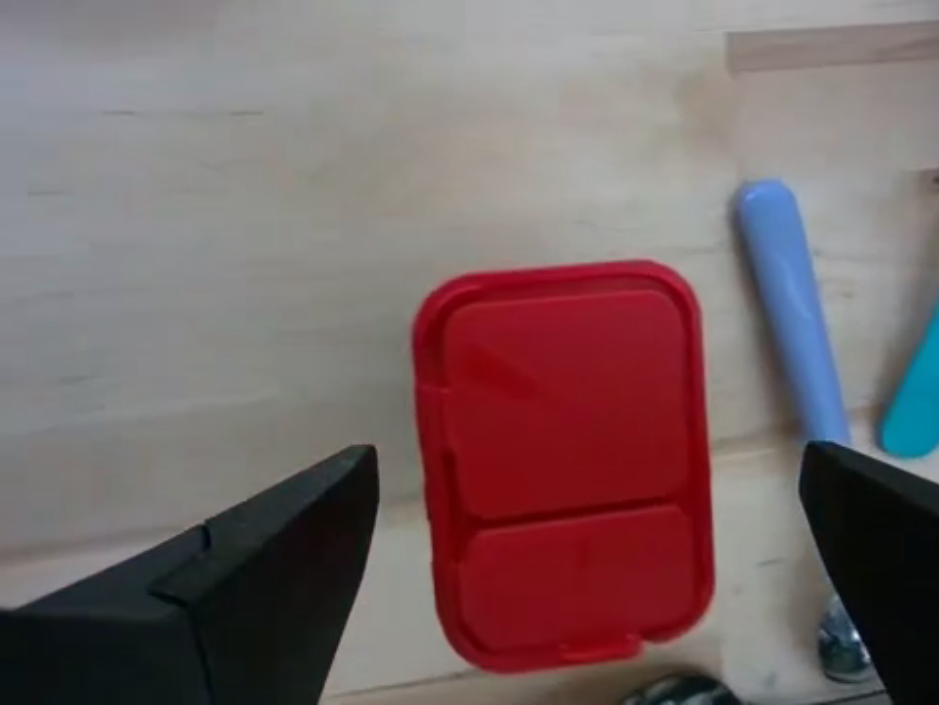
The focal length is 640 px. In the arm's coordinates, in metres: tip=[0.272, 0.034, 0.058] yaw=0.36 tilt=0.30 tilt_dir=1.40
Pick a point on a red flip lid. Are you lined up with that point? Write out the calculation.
Red flip lid: at (564, 461)
Where the gripper would land: (592, 469)
Error right in the image ≈ -0.006 m
Error up in the image ≈ 0.003 m
Image right, in the arm's axes = (cos(yaw), sin(yaw)) = (cos(0.36), sin(0.36)) = (0.936, 0.352)
Image up, in the arm's axes = (-sin(yaw), cos(yaw)) = (-0.352, 0.936)
Move = error right × image right + error up × image up = -0.006 × (0.936, 0.352) + 0.003 × (-0.352, 0.936) = (-0.007, 0.001) m
Target = tip + move = (0.272, 0.034) + (-0.007, 0.001) = (0.265, 0.035) m
Length of the move = √((-0.007)² + 0.001²) = 0.007 m
Lined up (within 0.02 m)? 0.007 < 0.02, so yes
